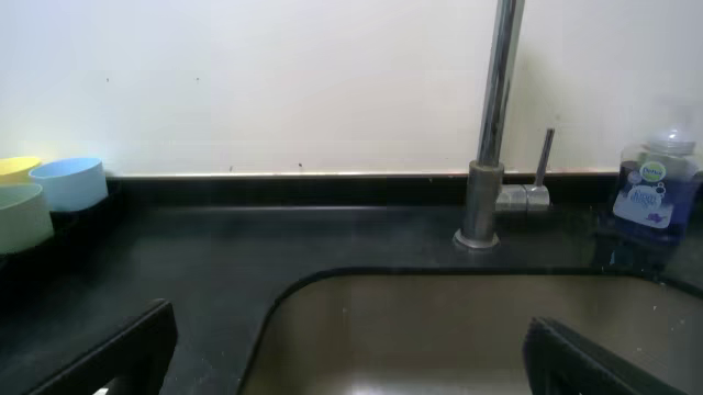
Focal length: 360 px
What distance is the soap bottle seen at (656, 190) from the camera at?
413 millimeters
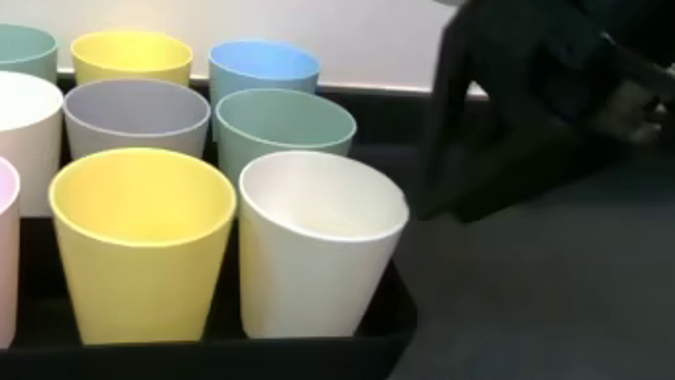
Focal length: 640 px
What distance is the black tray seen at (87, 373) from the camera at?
246 millimeters
